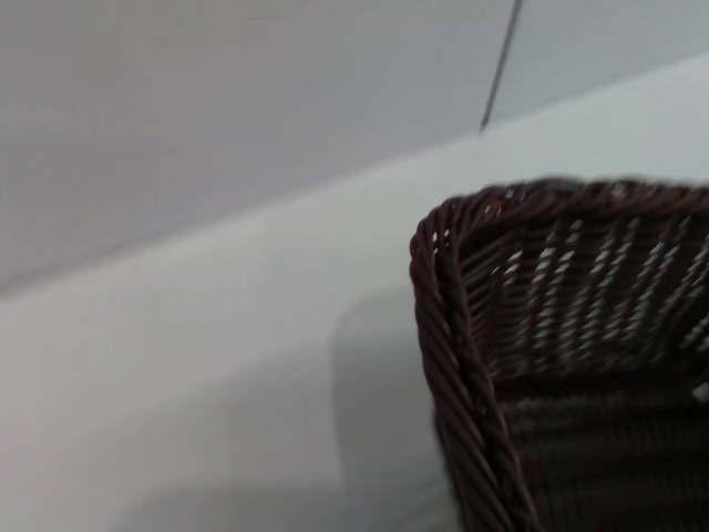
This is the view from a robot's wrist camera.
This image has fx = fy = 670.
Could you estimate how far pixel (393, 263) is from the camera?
40.8 cm
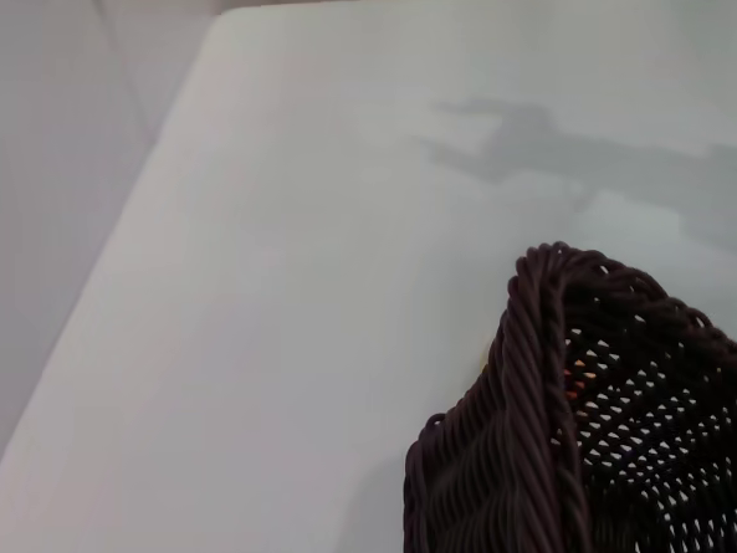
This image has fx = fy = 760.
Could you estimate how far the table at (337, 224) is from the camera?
58.7 cm
